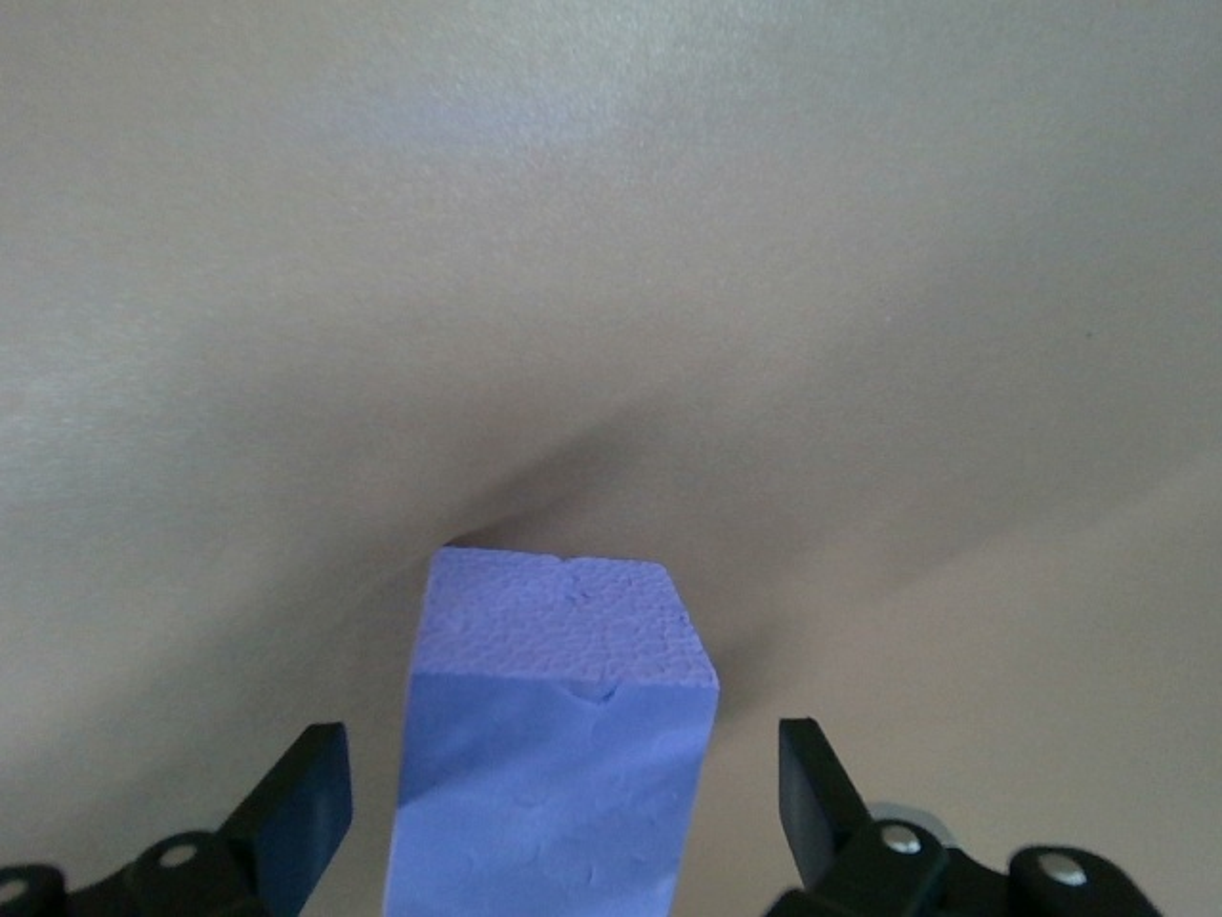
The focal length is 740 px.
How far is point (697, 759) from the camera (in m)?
0.148
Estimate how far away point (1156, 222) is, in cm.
18.5
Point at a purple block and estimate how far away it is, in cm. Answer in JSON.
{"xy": [562, 711], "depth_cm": 14.0}
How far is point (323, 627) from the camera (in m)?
0.186
